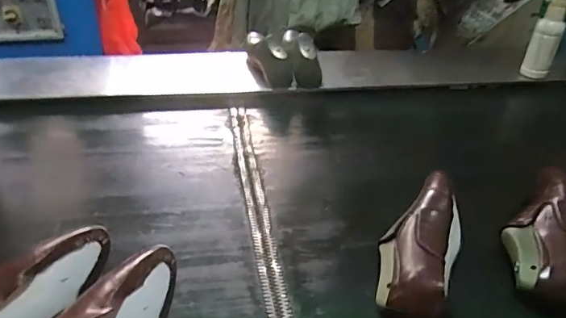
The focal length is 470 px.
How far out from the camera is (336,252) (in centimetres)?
72.0

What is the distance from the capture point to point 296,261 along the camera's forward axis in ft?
2.300

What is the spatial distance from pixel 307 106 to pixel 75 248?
60.2 cm

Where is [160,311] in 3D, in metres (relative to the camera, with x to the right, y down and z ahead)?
(-0.149, 0.186, 0.567)

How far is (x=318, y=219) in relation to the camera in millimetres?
783

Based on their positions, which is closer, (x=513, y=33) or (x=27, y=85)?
(x=27, y=85)

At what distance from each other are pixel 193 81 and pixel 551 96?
1057 millimetres

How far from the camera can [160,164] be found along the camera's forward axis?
0.878 meters

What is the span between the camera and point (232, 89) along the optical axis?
114.6 cm

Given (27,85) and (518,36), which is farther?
(518,36)

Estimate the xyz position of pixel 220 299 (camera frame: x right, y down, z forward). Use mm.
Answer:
(-85, 190, 635)

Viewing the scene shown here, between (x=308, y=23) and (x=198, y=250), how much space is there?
1.004 metres

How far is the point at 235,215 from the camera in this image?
76.7 cm

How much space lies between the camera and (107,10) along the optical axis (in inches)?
81.32

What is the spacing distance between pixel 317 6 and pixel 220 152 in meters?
0.783

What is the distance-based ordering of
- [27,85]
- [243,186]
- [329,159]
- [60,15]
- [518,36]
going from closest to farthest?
1. [243,186]
2. [329,159]
3. [27,85]
4. [518,36]
5. [60,15]

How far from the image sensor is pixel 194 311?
24.17 inches

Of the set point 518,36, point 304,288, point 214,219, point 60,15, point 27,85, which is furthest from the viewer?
point 60,15

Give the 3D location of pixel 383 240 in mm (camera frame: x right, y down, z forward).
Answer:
(147, 119, 696)

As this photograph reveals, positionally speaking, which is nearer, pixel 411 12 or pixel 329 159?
pixel 329 159

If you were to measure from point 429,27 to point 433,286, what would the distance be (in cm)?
124.4

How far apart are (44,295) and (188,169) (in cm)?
36.0

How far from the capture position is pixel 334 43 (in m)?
1.510
